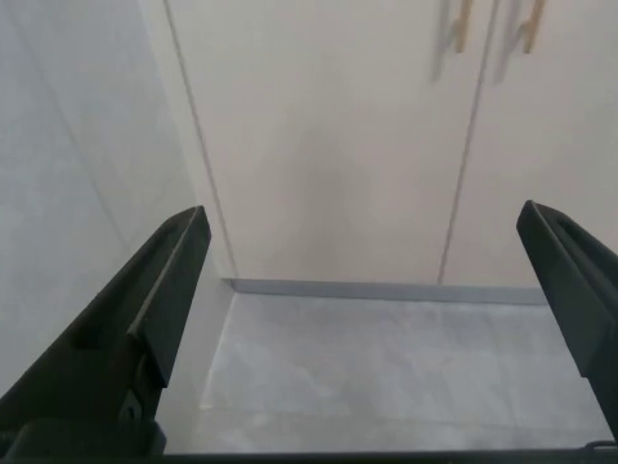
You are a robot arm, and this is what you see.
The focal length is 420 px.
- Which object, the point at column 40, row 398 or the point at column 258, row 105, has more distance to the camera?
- the point at column 258, row 105
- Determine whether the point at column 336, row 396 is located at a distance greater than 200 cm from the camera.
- no
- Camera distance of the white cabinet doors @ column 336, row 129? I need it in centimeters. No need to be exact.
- 62 cm
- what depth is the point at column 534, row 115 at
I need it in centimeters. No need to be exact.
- 57 cm
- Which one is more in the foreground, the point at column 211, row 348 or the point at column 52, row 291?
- the point at column 52, row 291
